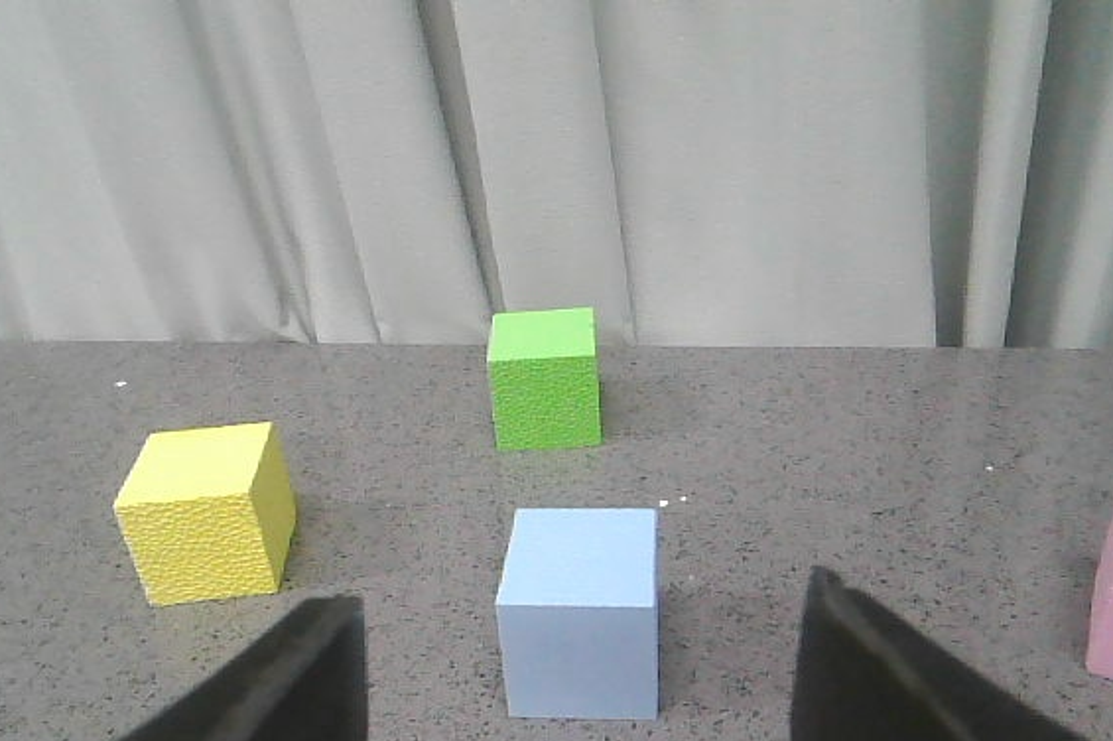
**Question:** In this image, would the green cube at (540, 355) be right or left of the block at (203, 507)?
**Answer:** right

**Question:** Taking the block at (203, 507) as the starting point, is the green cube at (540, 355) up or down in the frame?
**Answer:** up

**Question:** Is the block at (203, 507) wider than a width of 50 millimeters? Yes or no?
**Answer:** Yes.

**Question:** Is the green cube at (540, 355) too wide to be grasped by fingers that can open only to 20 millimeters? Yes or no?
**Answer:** Yes.

